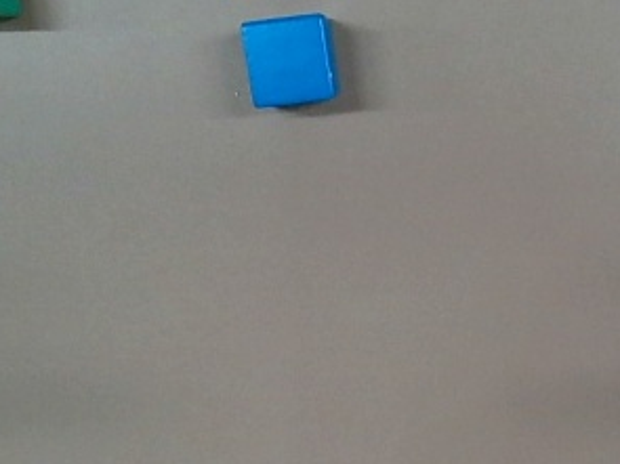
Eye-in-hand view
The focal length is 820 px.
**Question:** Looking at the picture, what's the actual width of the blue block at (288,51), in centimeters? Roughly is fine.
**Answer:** 5 cm

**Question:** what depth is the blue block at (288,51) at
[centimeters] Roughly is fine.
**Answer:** 44 cm

